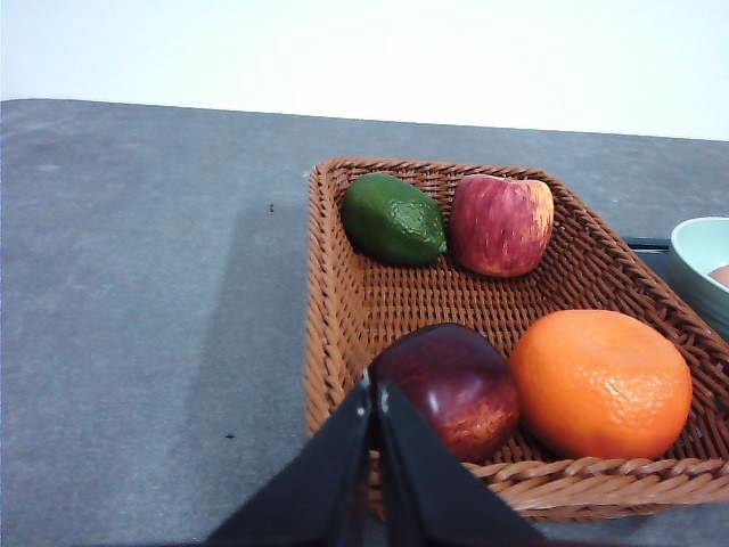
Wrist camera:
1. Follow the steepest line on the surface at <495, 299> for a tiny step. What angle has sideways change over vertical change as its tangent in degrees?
88°.
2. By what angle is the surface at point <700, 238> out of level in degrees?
63°.
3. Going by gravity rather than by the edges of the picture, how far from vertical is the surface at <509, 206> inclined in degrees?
38°.
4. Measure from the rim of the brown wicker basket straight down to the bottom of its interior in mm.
56 millimetres.
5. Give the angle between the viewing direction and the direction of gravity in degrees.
57°.
